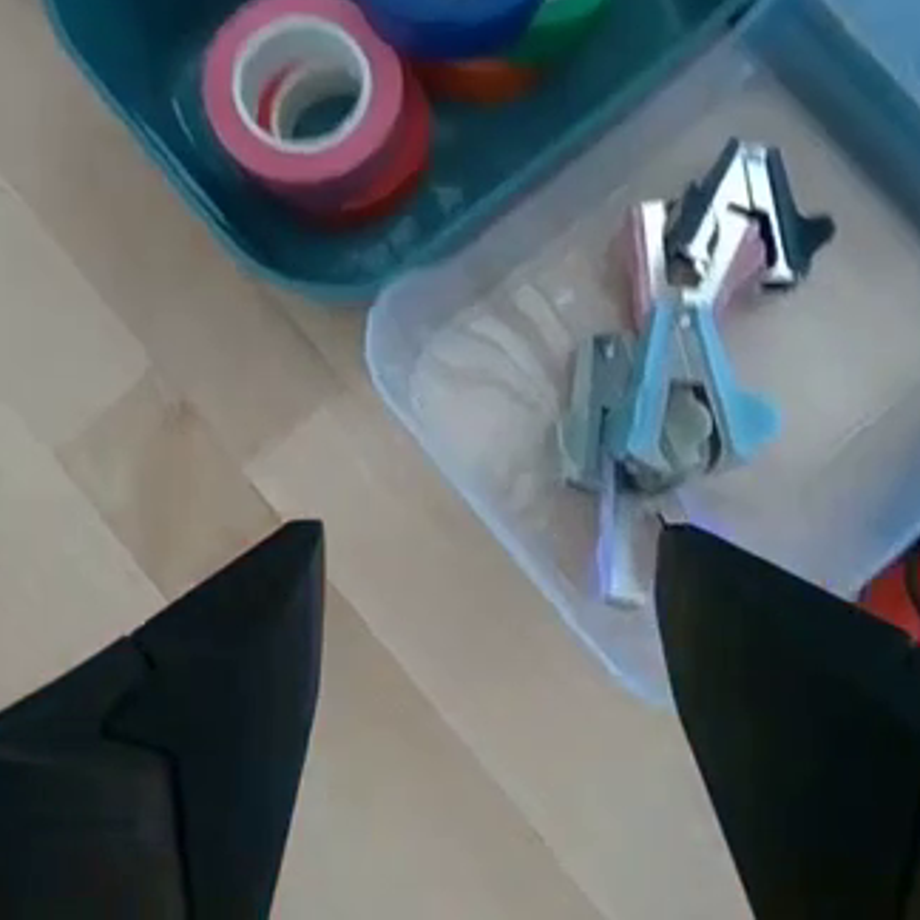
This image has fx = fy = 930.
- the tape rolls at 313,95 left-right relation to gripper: Left.
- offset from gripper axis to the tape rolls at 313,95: Left 4.5 centimetres, up 4.4 centimetres.
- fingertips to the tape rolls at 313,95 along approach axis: 24.2 centimetres.
